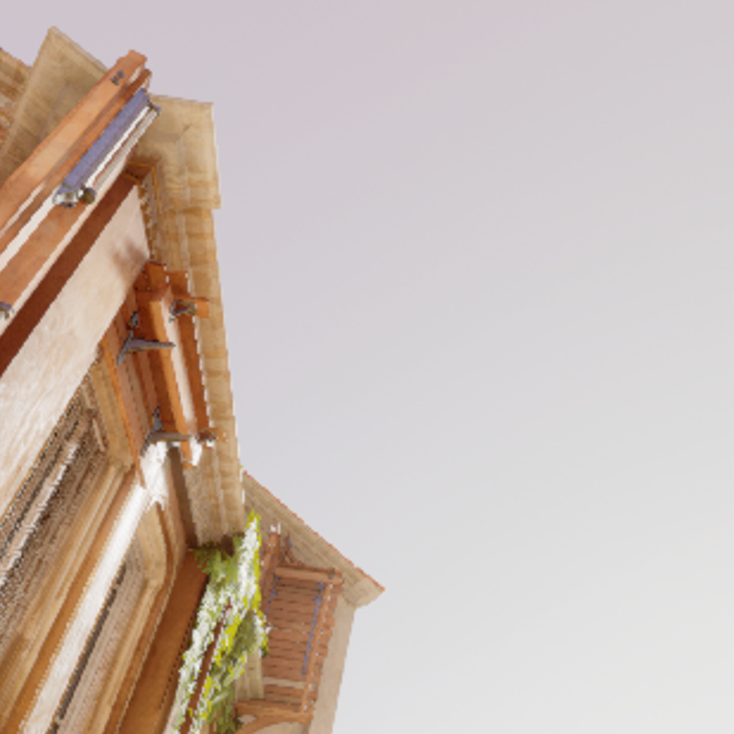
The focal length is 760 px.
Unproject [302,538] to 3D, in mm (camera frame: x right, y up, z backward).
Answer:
(-1475, -3929, -16833)

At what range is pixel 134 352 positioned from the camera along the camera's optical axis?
7.20 metres

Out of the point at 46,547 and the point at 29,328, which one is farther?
the point at 46,547

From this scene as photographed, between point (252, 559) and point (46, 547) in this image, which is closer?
point (46, 547)

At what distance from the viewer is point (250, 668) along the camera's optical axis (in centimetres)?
1309

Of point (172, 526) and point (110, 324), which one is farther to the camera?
point (172, 526)

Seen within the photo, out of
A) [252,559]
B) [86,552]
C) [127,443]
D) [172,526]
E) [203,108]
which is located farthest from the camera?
[252,559]

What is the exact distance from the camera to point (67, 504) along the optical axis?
279 inches

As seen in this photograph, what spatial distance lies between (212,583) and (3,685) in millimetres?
3811

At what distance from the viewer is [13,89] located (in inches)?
431

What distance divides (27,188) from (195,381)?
131 inches

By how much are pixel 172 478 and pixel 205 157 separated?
385cm

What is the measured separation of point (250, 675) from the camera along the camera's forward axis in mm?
13330

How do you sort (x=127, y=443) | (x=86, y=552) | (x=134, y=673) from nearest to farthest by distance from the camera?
1. (x=86, y=552)
2. (x=127, y=443)
3. (x=134, y=673)

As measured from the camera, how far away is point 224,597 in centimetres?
981

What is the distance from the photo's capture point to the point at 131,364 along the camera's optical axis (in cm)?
720

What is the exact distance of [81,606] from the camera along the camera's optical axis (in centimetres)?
676

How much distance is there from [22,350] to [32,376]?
22 centimetres

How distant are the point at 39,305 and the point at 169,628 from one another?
527 cm

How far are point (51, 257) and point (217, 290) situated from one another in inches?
97.7

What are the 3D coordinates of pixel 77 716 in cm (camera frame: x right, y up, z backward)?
(-306, -370, -775)

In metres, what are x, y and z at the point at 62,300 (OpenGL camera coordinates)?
(-2.06, 0.40, -5.39)

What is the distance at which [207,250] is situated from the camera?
24.1ft
